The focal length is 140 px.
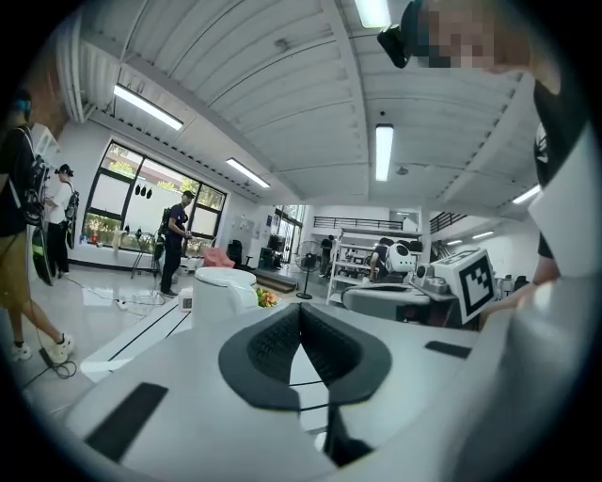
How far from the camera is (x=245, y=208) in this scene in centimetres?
458.8

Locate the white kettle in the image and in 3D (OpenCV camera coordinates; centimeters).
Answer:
(224, 295), at (-13.1, 10.2, 22.1)

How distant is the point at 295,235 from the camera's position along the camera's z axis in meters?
5.59

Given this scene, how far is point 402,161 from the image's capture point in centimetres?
197.2

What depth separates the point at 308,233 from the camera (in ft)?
18.33

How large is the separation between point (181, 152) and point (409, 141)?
449.9 centimetres

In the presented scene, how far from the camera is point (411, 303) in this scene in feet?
0.41

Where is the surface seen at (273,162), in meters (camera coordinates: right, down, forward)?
(-0.552, -1.586, 2.790)

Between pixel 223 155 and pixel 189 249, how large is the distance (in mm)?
2644

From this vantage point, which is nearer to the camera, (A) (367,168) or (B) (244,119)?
(B) (244,119)

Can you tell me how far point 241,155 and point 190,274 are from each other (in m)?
3.13

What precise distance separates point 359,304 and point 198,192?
4579 millimetres

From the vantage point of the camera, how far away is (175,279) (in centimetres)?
230.0

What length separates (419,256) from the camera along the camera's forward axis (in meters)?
2.75

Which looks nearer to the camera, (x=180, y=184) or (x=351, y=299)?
(x=351, y=299)

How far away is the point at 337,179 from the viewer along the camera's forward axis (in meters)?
3.05

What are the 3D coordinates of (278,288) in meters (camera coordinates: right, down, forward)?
(-0.521, 1.322, 3.486)

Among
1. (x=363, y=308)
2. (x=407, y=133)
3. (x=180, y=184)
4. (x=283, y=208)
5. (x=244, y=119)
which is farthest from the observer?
(x=283, y=208)
